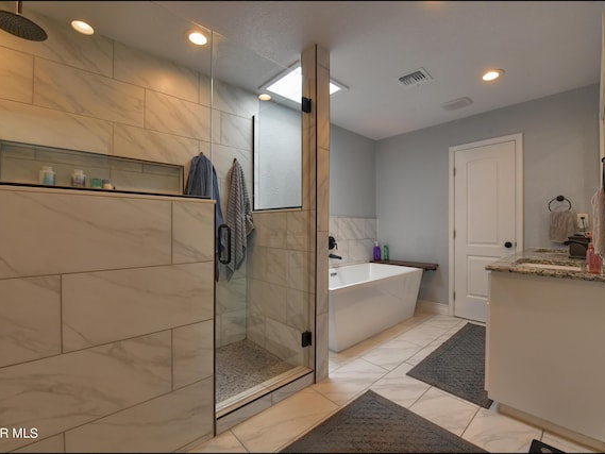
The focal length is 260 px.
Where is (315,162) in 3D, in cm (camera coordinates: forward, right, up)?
(187, 9, 47)

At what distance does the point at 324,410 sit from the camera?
5.12 feet

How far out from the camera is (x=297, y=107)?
2.00 m

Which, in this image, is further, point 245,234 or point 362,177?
point 362,177

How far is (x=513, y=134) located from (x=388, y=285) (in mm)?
2126

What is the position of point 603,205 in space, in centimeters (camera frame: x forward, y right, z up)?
(120, 140, 10)

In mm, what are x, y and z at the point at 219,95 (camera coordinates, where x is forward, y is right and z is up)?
(1978, -631, 1003)

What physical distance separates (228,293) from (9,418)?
141cm

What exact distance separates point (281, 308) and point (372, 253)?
85.1 inches

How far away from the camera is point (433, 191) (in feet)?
11.3

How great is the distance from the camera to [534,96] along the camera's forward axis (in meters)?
2.49

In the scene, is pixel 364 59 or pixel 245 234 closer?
pixel 364 59

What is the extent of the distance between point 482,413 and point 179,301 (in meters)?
1.83

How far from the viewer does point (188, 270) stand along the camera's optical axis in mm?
1237

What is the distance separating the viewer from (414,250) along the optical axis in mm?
3616

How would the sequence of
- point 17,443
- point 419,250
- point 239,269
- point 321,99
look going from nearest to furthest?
1. point 17,443
2. point 321,99
3. point 239,269
4. point 419,250

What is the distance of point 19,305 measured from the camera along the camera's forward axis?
0.89 metres

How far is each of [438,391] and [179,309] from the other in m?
1.76

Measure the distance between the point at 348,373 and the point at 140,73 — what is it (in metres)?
2.40

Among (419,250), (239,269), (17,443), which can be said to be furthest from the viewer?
(419,250)

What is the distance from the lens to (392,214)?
150 inches

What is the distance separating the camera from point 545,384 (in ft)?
4.64

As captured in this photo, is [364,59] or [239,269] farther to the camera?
[239,269]
